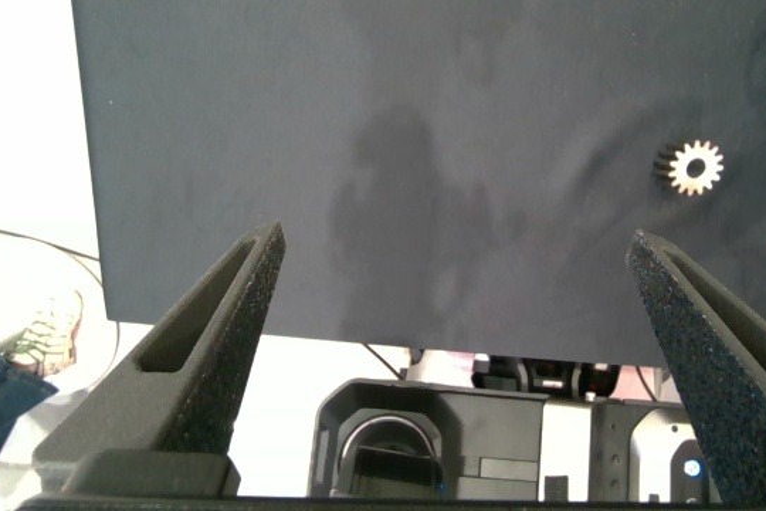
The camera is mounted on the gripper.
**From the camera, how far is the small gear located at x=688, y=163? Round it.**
Maybe 35 cm.

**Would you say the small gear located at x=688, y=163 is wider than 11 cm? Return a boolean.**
False

